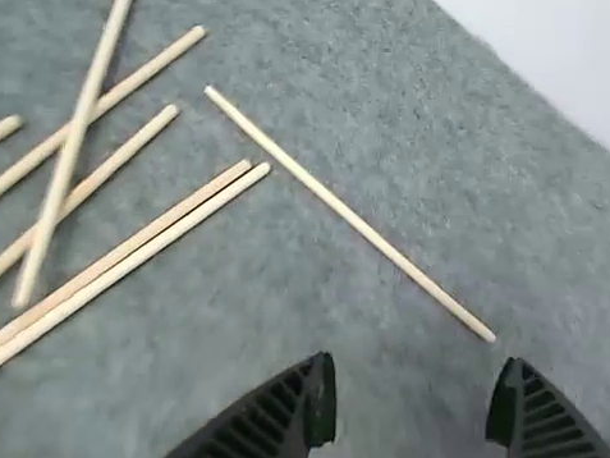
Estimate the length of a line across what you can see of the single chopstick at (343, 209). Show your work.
Real span ≈ 21.3 cm
Opposite edges: (204, 88), (494, 342)
Apparent span = sqrt((494 - 204)^2 + (342 - 88)^2) = 386 px
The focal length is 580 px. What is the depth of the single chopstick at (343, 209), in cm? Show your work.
Distance from the camera = focal length * real span / apparent span = 580 * 21.3 / 386 = 32.0 cm
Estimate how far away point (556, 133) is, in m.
0.388
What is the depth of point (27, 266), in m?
0.261
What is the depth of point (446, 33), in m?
0.375
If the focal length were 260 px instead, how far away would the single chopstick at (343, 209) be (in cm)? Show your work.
Distance from the camera = focal length * real span / apparent span = 260 * 21.3 / 386 = 14.3 cm
